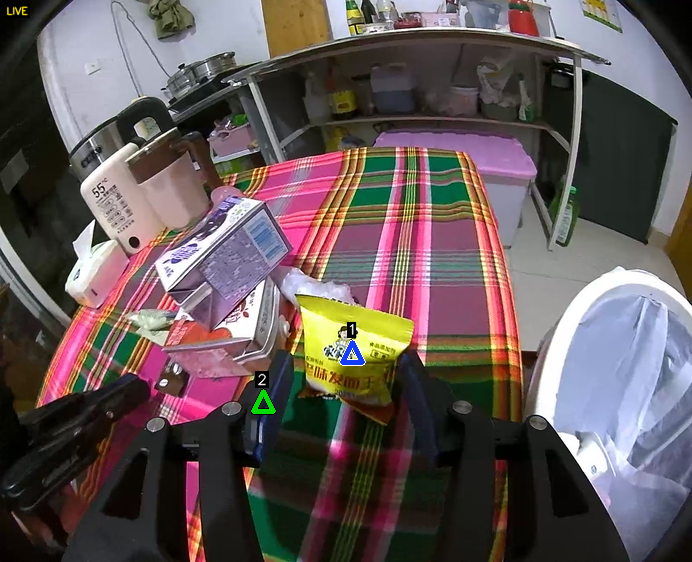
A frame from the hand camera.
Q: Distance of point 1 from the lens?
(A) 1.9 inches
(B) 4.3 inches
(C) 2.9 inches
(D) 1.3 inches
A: B
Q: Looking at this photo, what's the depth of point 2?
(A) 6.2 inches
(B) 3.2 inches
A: B
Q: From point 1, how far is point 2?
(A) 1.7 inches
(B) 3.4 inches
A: A
